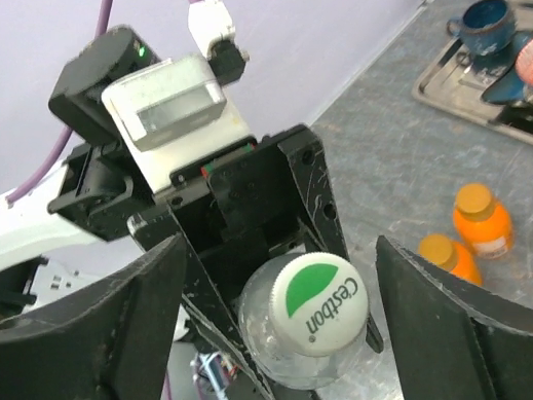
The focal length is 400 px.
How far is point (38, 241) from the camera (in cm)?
34.1
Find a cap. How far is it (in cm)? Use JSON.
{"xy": [319, 296], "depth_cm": 12.5}
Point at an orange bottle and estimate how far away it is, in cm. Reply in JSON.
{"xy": [481, 219], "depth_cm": 45.7}
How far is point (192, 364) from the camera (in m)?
0.69
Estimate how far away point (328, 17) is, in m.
0.81
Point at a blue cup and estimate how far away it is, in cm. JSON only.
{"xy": [486, 29], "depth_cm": 64.2}
